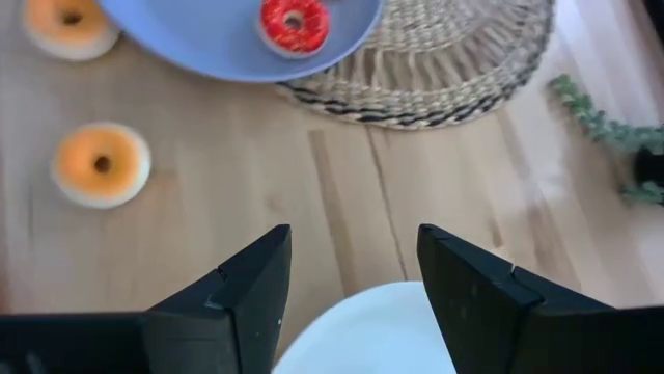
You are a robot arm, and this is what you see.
Query: If the goal is to move the gripper away from the white plate located at (363, 334), is the correct sideways direction left or right?
Result: Left
Query: To reach the lilac plate located at (208, 31) in this image, which way should the white plate located at (363, 334) go vertically?
Result: Up
Query: Horizontally, relative to the lilac plate located at (208, 31), is the white plate located at (363, 334) left or right in the picture?
Result: Right
Query: In the direction the gripper is pointing, would moving 0.1 meters take the fingertips beyond the white plate located at (363, 334)?
Result: Yes
